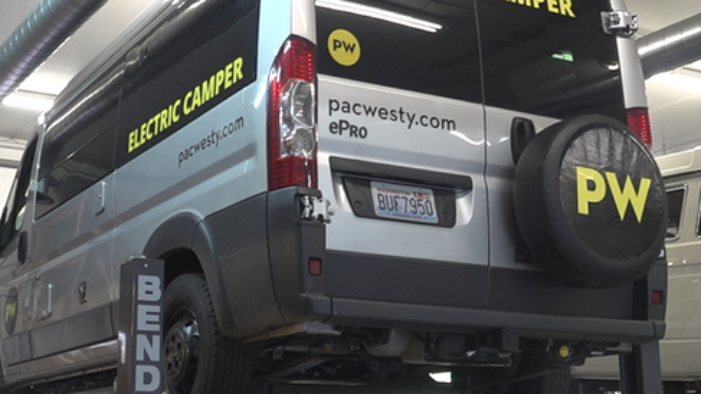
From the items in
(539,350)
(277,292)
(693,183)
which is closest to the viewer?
(277,292)

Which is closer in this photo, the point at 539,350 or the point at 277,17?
the point at 277,17

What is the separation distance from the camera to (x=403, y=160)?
374cm

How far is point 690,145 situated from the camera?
16.5m

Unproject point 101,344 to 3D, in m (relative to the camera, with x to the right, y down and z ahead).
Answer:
(-1.27, 0.76, 4.97)

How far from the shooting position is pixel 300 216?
3.37 metres

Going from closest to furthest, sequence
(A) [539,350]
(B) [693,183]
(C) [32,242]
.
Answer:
1. (A) [539,350]
2. (C) [32,242]
3. (B) [693,183]

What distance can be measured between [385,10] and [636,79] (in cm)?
134

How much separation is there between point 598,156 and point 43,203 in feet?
11.9

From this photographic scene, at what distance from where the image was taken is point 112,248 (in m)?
4.87

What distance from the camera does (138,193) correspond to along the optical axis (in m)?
4.60

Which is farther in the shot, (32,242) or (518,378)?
(32,242)

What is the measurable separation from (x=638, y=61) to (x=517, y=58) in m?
0.76

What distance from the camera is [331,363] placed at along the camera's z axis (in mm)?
4207

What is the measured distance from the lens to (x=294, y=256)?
3.35 m

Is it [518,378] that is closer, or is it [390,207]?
[390,207]

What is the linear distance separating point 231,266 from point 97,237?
5.54 ft

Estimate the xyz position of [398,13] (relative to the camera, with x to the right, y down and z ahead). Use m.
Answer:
(0.18, -0.71, 3.91)

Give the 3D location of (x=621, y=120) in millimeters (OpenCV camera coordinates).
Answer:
(1164, -333, 4473)

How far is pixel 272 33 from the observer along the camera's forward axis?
11.8 feet

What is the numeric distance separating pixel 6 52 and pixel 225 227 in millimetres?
6459

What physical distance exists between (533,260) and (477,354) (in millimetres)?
445

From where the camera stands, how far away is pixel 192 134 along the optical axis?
13.5 feet
